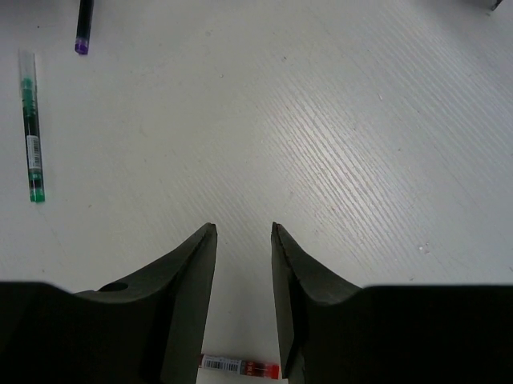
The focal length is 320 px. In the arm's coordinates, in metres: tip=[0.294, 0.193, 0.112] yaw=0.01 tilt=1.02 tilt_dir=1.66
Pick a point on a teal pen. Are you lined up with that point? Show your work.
Teal pen: pixel (33, 137)
Going straight down, the gripper lands at: (264, 234)
Error right in the image ≈ -0.205 m
Error up in the image ≈ 0.083 m
Image right, in the arm's axes = (cos(yaw), sin(yaw)) = (cos(0.01), sin(0.01)) = (1.000, 0.010)
Image up, in the arm's axes = (-sin(yaw), cos(yaw)) = (-0.010, 1.000)
Move = error right × image right + error up × image up = -0.205 × (1.000, 0.010) + 0.083 × (-0.010, 1.000) = (-0.206, 0.081) m
Target = tip + move = (0.294, 0.193) + (-0.206, 0.081) = (0.088, 0.274) m
Length of the move = √((-0.206)² + 0.081²) = 0.221 m
Lined up (within 0.02 m)? 0.221 ≥ 0.02, so no
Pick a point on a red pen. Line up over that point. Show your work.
Red pen: pixel (240, 366)
Going straight down, the gripper lands at: (264, 234)
Error right in the image ≈ -0.017 m
Error up in the image ≈ -0.099 m
Image right, in the arm's axes = (cos(yaw), sin(yaw)) = (cos(0.01), sin(0.01)) = (1.000, 0.010)
Image up, in the arm's axes = (-sin(yaw), cos(yaw)) = (-0.010, 1.000)
Move = error right × image right + error up × image up = -0.017 × (1.000, 0.010) + (-0.099) × (-0.010, 1.000) = (-0.016, -0.099) m
Target = tip + move = (0.294, 0.193) + (-0.016, -0.099) = (0.278, 0.094) m
Length of the move = √((-0.016)² + (-0.099)²) = 0.100 m
Lined up to begin with (within 0.02 m)? 0.100 ≥ 0.02, so no
